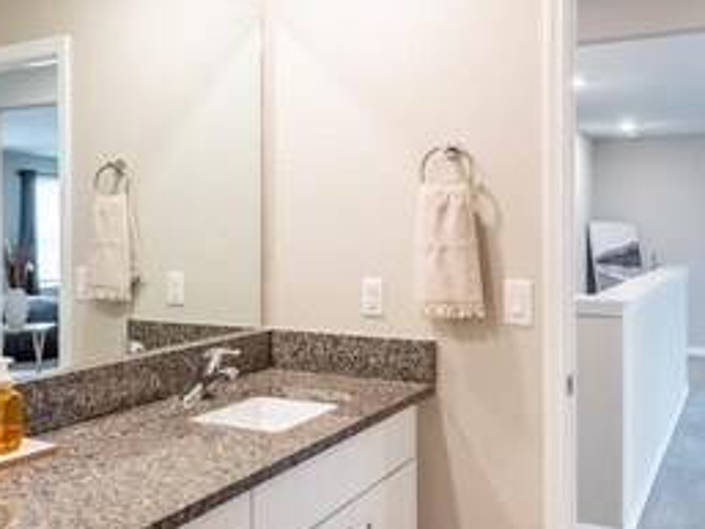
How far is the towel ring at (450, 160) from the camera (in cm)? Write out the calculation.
Endpoints: (418, 163), (474, 163)
Physical size ≈ 15.6 cm
Size in pixels = 474 − 418 = 56 px
Focal length ≈ 850 px
Depth = focal length × physical size / size in pixels = 850 × 15.6 / 56 = 236.8 cm
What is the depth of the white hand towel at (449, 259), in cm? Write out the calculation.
Endpoints: (443, 182), (452, 320)
Physical size ≈ 37.2 cm
Size in pixels = √((452 − 443)² + (320 − 182)²) = 138 px
Depth = focal length × physical size / size in pixels = 850 × 37.2 / 138 = 229.1 cm
